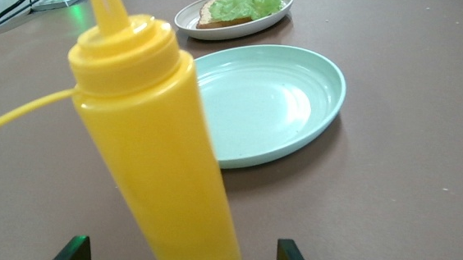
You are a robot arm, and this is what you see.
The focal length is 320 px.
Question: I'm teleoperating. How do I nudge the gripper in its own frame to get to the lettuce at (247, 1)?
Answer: Move 7.4 cm right, 21.8 cm up and 34.6 cm forward.

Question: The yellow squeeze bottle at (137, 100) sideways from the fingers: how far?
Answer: 1.1 cm left, roughly.

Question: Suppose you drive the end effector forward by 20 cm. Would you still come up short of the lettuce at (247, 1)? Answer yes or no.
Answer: Yes

